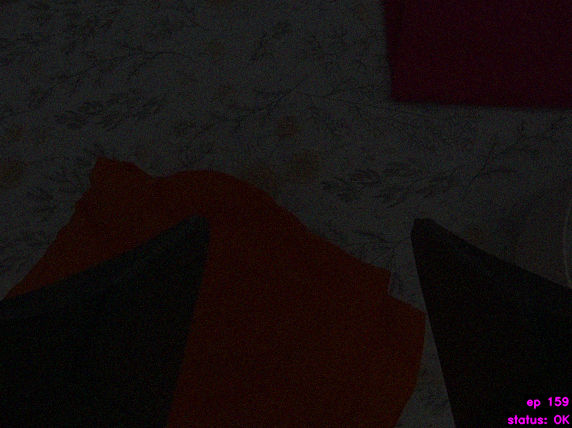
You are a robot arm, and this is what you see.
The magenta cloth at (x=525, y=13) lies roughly 0.31 metres from the fingertips.
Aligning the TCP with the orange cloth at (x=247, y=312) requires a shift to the left.
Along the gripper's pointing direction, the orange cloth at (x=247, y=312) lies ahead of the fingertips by 0.02 metres.
